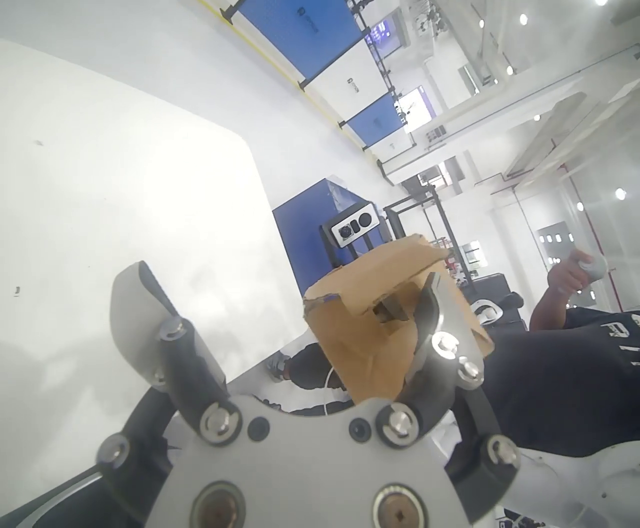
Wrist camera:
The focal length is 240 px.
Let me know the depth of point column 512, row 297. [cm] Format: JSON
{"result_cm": 273.3}
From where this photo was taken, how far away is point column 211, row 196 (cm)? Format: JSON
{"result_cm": 52.6}
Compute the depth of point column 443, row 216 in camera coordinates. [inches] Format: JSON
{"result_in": 62.6}
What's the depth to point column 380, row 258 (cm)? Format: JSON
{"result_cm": 14.0}
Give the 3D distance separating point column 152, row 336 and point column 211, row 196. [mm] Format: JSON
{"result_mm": 513}
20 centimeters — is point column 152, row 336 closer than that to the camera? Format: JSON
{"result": true}
